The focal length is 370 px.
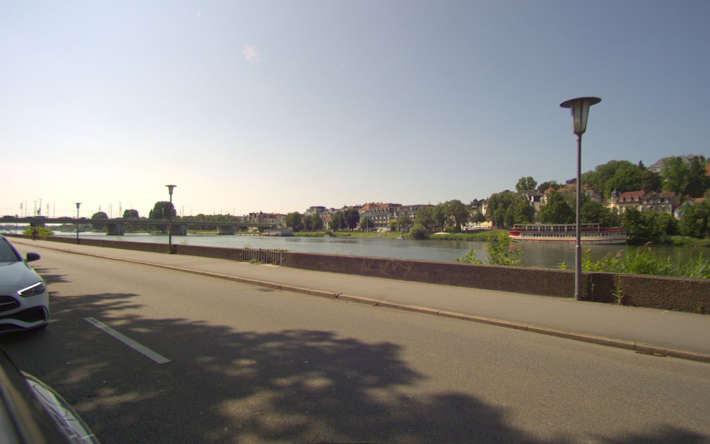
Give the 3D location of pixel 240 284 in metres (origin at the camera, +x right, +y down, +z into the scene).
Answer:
(-3.30, 1.86, 11.12)

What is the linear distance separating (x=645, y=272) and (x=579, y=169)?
2.99 meters

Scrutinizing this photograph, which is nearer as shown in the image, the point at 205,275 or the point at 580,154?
the point at 580,154

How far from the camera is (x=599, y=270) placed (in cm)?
791

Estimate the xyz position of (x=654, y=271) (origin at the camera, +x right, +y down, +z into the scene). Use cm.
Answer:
(703, 114, 851)

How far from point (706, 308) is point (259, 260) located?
13830 millimetres

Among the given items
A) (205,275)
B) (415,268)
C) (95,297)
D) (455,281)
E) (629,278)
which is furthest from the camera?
(205,275)

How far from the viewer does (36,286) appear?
5447 mm

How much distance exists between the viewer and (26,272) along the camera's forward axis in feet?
18.0

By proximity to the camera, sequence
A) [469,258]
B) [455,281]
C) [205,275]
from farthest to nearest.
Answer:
[205,275], [469,258], [455,281]

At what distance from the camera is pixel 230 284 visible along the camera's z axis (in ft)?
36.1

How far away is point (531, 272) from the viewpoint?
8.55m

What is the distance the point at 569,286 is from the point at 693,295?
1.98m

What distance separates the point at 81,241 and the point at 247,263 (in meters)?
28.1

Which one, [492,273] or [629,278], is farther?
[492,273]

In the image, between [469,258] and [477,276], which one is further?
[469,258]

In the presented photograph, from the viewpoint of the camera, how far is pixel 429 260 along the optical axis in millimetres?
10655

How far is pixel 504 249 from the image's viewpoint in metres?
10.9

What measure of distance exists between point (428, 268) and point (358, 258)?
2.61 meters

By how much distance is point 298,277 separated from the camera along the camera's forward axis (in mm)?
11677

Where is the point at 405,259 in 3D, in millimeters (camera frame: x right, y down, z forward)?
(1638, 1124, 10903)

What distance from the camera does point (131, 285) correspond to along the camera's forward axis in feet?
33.7

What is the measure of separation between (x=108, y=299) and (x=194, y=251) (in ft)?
39.9
